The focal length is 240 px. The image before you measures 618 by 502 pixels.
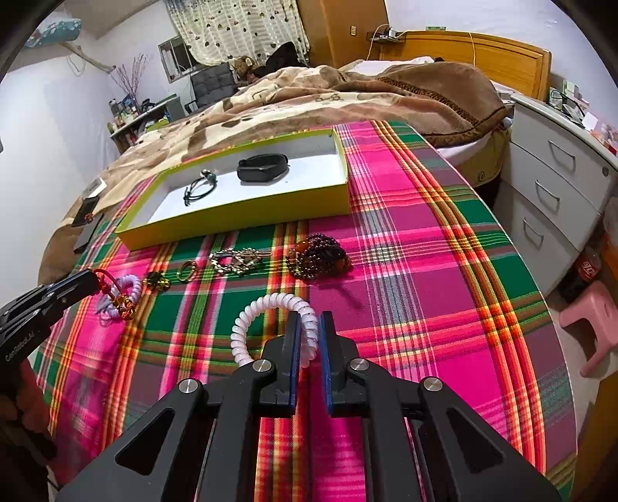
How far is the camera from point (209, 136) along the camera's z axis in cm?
70.2

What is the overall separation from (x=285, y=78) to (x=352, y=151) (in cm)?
119.7

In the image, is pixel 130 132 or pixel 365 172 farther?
pixel 130 132

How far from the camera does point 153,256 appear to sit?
226 mm

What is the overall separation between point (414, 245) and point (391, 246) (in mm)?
19

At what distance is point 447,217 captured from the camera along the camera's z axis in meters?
0.183

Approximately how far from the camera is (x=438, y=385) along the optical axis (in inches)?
2.25

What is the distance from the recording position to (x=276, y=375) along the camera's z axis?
0.071 m

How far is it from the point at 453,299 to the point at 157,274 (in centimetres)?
24.5

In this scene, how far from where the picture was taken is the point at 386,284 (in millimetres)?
154

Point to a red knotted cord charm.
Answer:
(116, 294)

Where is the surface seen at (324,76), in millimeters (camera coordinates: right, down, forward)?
(91, -985, 1002)

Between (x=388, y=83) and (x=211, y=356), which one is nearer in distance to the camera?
(x=211, y=356)

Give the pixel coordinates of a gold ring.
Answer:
(188, 270)

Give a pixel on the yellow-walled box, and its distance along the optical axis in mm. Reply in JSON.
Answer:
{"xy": [240, 216], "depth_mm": 210}

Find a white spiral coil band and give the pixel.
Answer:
(270, 305)

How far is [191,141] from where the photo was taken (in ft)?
2.326

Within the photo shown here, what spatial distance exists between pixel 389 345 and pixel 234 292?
11.7 centimetres

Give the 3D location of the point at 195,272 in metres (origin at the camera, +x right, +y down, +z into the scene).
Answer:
(-0.100, 0.012, 0.196)

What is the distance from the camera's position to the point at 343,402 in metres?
0.060

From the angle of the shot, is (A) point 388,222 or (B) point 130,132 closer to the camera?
(A) point 388,222
